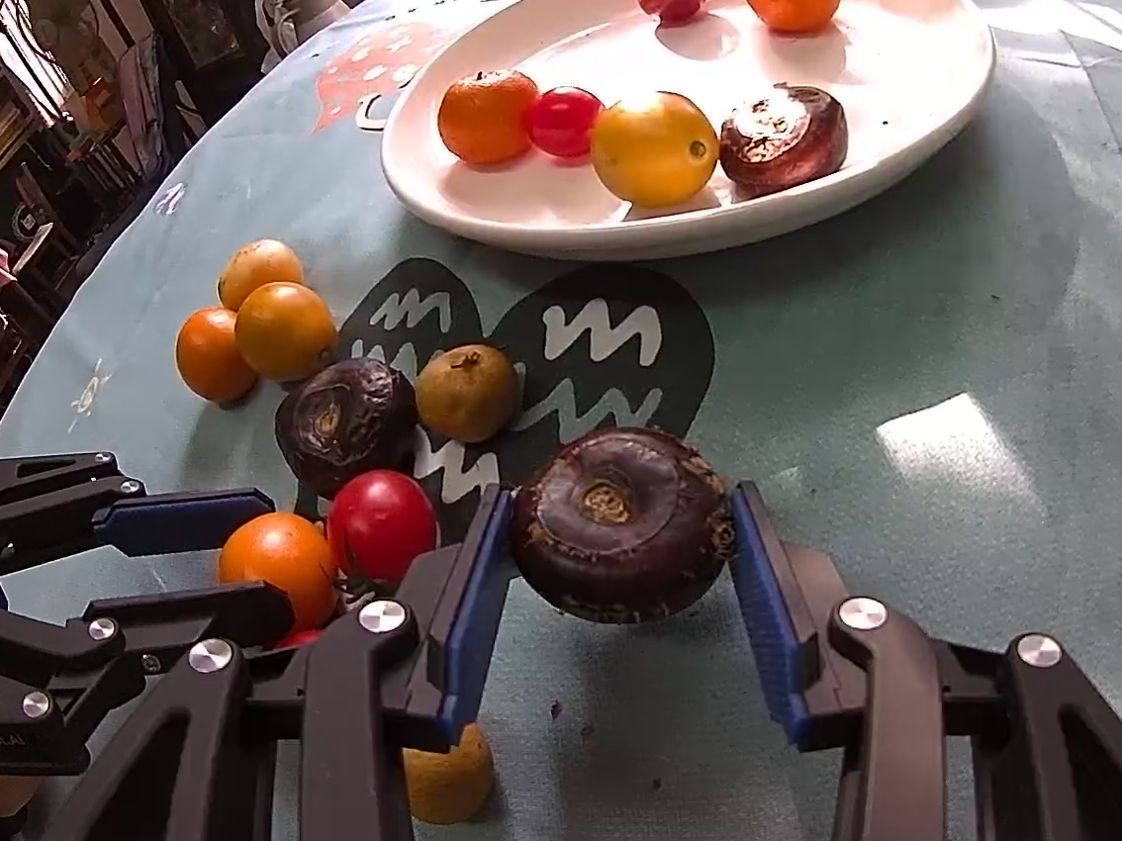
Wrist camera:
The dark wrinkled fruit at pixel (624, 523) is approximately four centimetres in width.
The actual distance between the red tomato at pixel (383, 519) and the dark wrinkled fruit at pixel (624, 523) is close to seven centimetres.
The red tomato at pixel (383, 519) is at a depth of thirteen centimetres.
